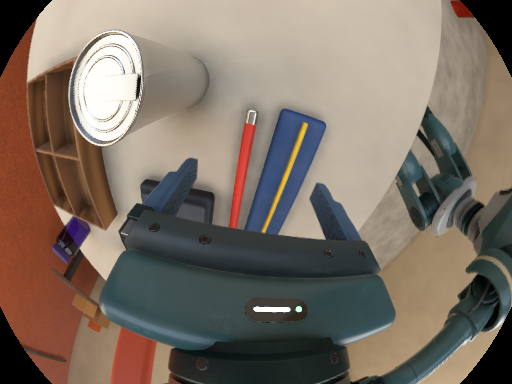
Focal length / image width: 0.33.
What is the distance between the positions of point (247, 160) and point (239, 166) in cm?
1.3

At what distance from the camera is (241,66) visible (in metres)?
0.150

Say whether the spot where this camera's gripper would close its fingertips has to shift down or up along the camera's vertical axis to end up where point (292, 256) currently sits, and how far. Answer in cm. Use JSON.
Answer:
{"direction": "down", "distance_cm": 3.6}

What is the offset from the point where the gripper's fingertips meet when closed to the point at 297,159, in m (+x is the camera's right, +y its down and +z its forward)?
(0.051, -0.029, 0.052)

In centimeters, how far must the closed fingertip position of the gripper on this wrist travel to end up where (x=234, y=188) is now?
8.2

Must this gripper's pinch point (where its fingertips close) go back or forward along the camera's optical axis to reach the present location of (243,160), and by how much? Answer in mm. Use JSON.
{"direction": "forward", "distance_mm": 49}

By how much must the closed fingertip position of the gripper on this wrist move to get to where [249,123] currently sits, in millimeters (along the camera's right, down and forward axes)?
(-8, -64, 24)

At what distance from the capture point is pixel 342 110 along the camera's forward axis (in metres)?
0.176

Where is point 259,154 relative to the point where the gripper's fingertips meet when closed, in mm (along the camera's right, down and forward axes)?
(3, -37, 60)

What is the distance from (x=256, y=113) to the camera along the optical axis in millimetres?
170

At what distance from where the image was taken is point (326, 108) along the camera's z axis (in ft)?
0.579

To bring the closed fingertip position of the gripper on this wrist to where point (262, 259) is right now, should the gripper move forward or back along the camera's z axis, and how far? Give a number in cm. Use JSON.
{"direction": "back", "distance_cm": 9.6}

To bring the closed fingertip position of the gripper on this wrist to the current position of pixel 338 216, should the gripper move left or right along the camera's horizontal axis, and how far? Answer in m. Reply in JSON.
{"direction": "right", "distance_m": 0.059}

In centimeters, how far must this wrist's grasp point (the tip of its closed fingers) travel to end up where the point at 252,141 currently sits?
6.2

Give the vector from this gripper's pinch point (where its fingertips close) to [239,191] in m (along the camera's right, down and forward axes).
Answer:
(-0.024, 0.011, 0.075)

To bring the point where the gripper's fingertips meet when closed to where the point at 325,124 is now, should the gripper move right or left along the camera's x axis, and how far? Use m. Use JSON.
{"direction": "right", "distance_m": 0.082}

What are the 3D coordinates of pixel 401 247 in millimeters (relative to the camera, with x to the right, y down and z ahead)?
(2323, 886, 1885)

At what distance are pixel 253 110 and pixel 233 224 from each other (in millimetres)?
172

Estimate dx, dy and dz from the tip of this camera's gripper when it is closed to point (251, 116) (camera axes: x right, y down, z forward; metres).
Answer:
(-0.006, -0.071, 0.019)
